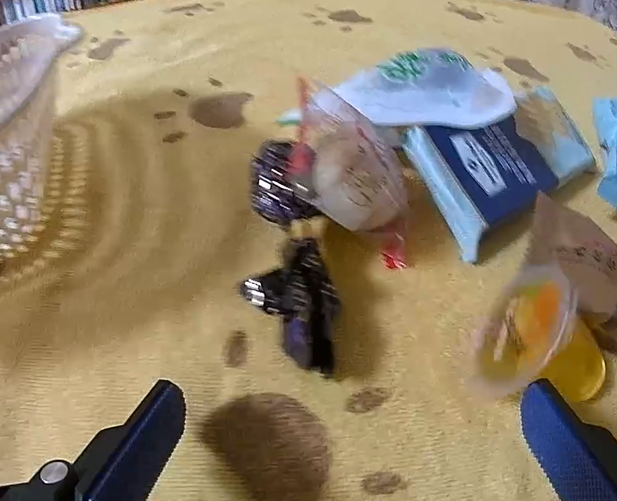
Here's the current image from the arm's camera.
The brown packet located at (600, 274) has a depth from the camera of 13 centimeters.
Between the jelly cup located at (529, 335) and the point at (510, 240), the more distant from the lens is the point at (510, 240).
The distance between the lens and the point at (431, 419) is 12 centimeters.
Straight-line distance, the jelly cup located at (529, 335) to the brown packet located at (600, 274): 5 centimeters.
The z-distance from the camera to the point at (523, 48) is 32 centimeters.
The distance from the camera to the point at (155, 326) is 14 centimeters.
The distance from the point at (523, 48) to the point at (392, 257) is 31 centimeters.
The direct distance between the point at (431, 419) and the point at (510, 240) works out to 9 centimeters.
